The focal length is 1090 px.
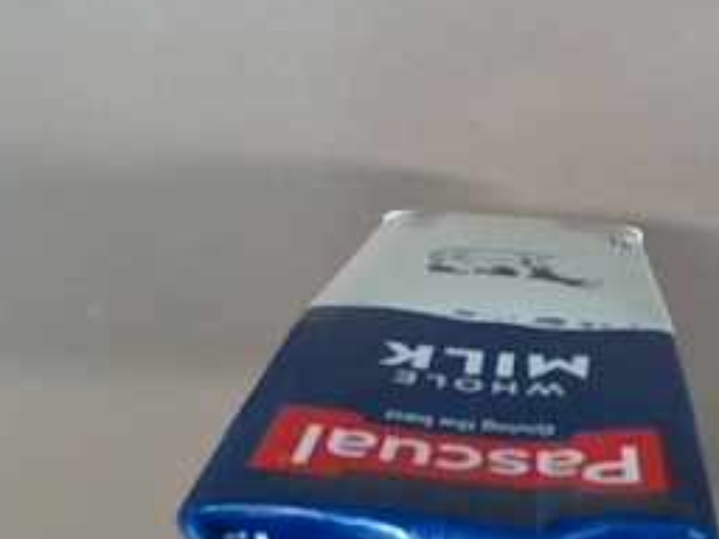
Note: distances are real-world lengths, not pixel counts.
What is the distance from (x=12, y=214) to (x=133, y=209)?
4.4 centimetres

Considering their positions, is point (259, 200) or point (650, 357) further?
point (259, 200)

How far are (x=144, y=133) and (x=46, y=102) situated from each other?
36 mm

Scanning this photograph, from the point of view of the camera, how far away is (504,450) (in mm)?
148

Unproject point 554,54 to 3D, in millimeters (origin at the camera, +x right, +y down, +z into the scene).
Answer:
(68, -74, 371)

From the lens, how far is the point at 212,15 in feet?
1.263

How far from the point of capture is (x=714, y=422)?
39.1 centimetres

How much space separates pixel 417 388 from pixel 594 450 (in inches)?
1.26

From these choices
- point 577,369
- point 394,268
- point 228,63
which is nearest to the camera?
point 577,369

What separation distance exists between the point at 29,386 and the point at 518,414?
302 millimetres

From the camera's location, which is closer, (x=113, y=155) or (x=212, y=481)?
(x=212, y=481)

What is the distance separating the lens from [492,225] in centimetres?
30.8

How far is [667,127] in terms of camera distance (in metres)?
0.371

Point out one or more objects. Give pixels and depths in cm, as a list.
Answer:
- carton (462, 439): 15.1 cm

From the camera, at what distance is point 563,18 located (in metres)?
0.368

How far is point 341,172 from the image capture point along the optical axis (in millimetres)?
390

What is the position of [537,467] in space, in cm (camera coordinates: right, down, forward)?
(2.4, 2.6, 14.2)

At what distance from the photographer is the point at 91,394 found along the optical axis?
0.423 meters
